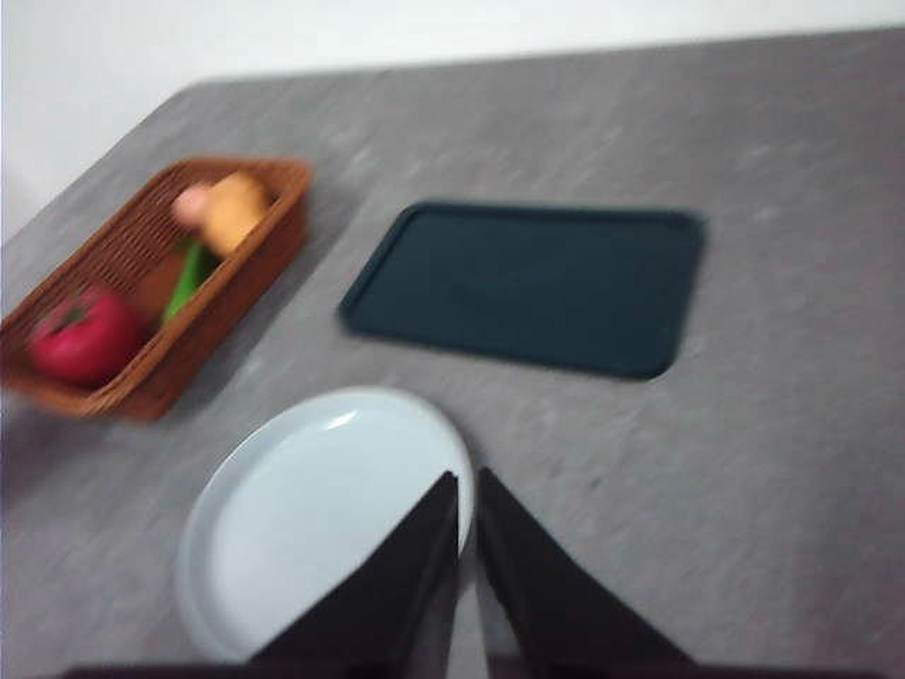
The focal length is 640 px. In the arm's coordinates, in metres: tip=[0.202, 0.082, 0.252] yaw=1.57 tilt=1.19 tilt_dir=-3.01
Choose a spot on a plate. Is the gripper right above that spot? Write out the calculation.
Plate: at (318, 511)
Spot straight below the gripper: below the picture
Error right in the picture ≈ -0.166 m
Error up in the picture ≈ 0.144 m
Picture right, in the arm's axes = (cos(yaw), sin(yaw)) = (cos(1.57), sin(1.57)) = (0.001, 1.000)
Picture up, in the arm's axes = (-sin(yaw), cos(yaw)) = (-1.000, 0.001)
Move = error right × picture right + error up × picture up = -0.166 × (0.001, 1.000) + 0.144 × (-1.000, 0.001) = (-0.144, -0.166) m
Target = tip + move = (0.202, 0.082) + (-0.144, -0.166) = (0.058, -0.084) m
Distance to move = √((-0.144)² + (-0.166)²) = 0.220 m
Lined up (within 0.02 m)? 0.220 ≥ 0.02, so no
